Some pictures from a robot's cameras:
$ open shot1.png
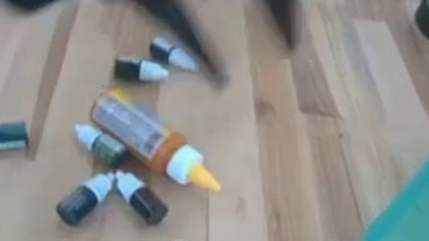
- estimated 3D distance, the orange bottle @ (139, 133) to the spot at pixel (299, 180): 0.14 metres.
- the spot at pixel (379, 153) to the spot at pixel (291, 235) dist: 0.14 metres.
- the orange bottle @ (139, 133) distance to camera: 0.39 metres.
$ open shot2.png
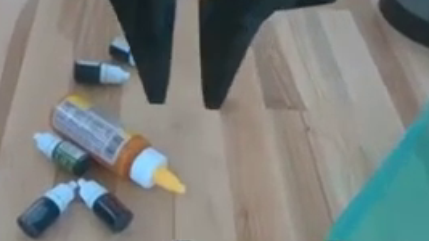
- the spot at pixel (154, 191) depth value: 0.39 metres.
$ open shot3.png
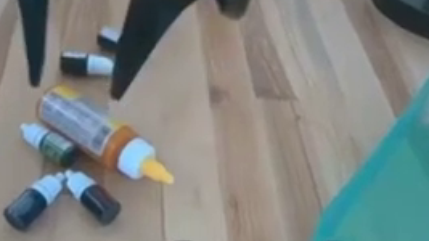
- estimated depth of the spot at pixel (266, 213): 0.39 metres.
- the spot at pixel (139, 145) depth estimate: 0.38 metres.
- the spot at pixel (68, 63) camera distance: 0.46 metres.
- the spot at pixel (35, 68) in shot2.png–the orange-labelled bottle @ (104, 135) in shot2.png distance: 0.14 metres.
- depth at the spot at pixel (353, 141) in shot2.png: 0.47 metres.
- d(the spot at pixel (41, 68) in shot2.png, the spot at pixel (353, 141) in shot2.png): 0.29 metres.
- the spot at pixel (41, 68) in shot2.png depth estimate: 0.48 metres.
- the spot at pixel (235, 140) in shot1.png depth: 0.45 metres.
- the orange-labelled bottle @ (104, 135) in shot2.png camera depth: 0.38 metres.
